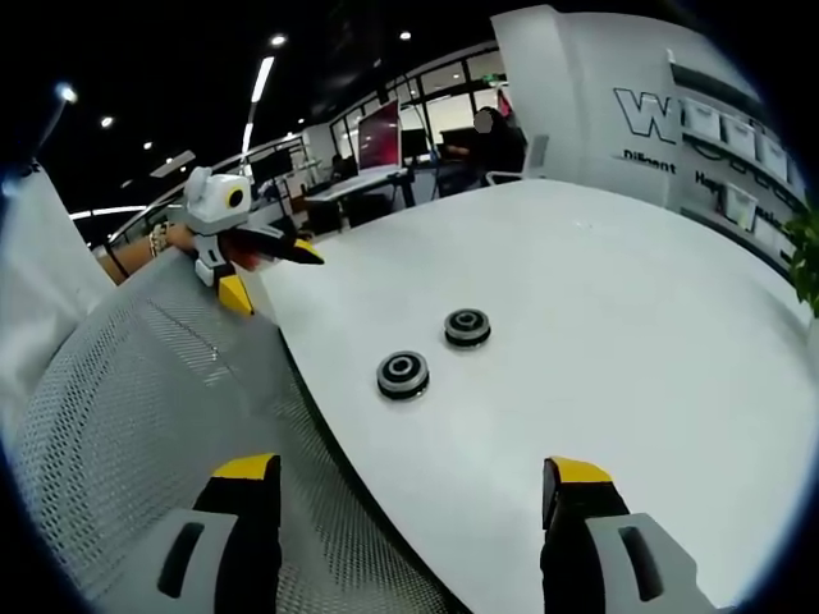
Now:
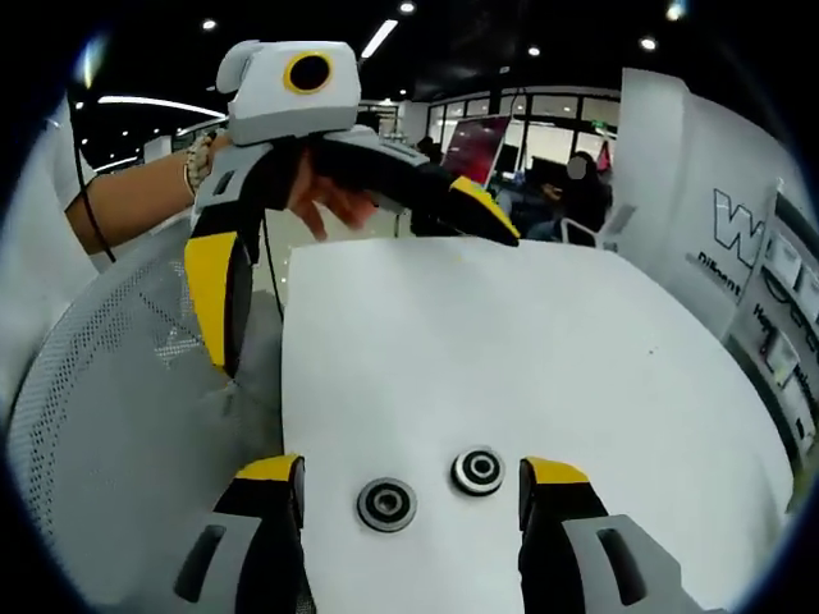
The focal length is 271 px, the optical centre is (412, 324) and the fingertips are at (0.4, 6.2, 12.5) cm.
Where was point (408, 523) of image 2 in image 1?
[424, 381]
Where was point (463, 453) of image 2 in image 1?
[449, 316]
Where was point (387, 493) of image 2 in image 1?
[398, 360]
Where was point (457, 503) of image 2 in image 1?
[457, 355]
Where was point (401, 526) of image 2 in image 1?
[419, 384]
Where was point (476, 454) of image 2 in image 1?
[460, 313]
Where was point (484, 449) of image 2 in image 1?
[466, 309]
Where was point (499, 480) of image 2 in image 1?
[486, 327]
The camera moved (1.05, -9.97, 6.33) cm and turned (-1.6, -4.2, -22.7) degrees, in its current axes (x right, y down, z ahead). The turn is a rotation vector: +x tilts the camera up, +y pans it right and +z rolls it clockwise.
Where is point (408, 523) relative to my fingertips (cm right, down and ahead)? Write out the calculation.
In image 1: (424, 381)
Lens distortion: too large to triangulate
Estimated depth ≈ 15.2 cm
Right of the camera ≈ -0.3 cm
Down from the camera ≈ 13.9 cm
Offset = (right, down, depth) − fingertips = (-0.3, 13.9, 15.2) − (0.4, 6.2, 12.5) = (-0.7, 7.7, 2.7) cm
Between the fingers? no
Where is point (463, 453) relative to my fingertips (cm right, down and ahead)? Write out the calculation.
In image 1: (449, 316)
Lens distortion: too large to triangulate
Estimated depth ≈ 19.6 cm
Right of the camera ≈ 4.1 cm
Down from the camera ≈ 10.3 cm
Offset = (right, down, depth) − fingertips = (4.1, 10.3, 19.6) − (0.4, 6.2, 12.5) = (3.7, 4.1, 7.1) cm
Between the fingers? no
